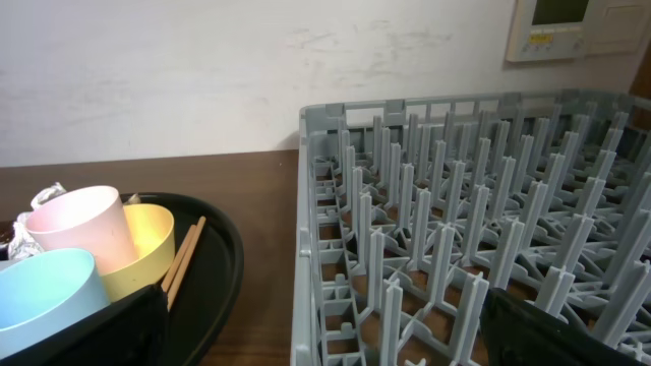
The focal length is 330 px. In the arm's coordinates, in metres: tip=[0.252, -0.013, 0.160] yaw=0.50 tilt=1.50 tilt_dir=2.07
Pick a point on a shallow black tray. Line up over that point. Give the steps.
Shallow black tray: at (209, 291)
Going straight down, the gripper lands: below the image
Offset right in the image ≈ -0.121 m
Offset up in the image ≈ 0.164 m
Image right, in the arm's axes = (cos(yaw), sin(yaw)) = (cos(0.50), sin(0.50)) = (0.878, 0.479)
Image up, in the arm's axes = (-sin(yaw), cos(yaw)) = (-0.479, 0.878)
Move = offset right * image right + offset up * image up = -0.121 * (0.878, 0.479) + 0.164 * (-0.479, 0.878) = (-0.185, 0.086) m
Goal = tip + move = (0.252, -0.013) + (-0.185, 0.086) = (0.067, 0.073) m
Length of the move = sqrt((-0.185)^2 + 0.086^2) = 0.204 m
Lined up before the move (within 0.02 m)? 0.204 >= 0.02, so no
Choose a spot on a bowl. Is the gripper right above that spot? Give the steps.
Bowl: at (53, 291)
Going straight down, the gripper lands: below the image
Offset right in the image ≈ -0.219 m
Offset up in the image ≈ 0.116 m
Image right, in the arm's axes = (cos(yaw), sin(yaw)) = (cos(0.50), sin(0.50)) = (0.878, 0.479)
Image up, in the arm's axes = (-sin(yaw), cos(yaw)) = (-0.479, 0.878)
Move = offset right * image right + offset up * image up = -0.219 * (0.878, 0.479) + 0.116 * (-0.479, 0.878) = (-0.248, -0.003) m
Goal = tip + move = (0.252, -0.013) + (-0.248, -0.003) = (0.004, -0.016) m
Length of the move = sqrt((-0.248)^2 + (-0.003)^2) = 0.248 m
Lined up (within 0.02 m)? 0.248 >= 0.02, so no
